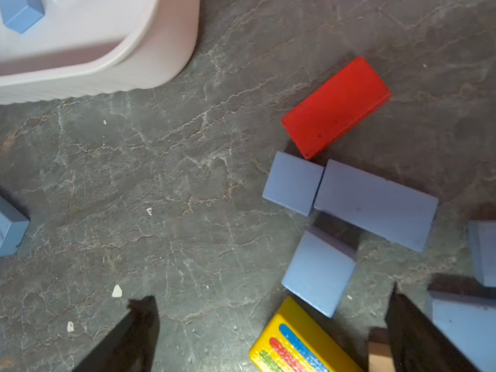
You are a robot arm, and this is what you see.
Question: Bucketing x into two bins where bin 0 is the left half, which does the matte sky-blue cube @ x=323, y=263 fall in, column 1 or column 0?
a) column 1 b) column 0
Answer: a

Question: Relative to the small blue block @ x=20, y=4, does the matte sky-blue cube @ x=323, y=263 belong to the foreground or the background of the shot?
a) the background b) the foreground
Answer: b

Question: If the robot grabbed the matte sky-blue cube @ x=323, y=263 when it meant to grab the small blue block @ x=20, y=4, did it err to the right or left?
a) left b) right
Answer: b

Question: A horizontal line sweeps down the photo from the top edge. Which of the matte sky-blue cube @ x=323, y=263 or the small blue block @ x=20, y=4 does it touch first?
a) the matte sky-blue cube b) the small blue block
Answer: b

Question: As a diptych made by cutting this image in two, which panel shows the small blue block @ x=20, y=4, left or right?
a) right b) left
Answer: b

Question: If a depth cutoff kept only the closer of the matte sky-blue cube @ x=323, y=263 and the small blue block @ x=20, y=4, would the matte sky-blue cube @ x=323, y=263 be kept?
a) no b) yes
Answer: b

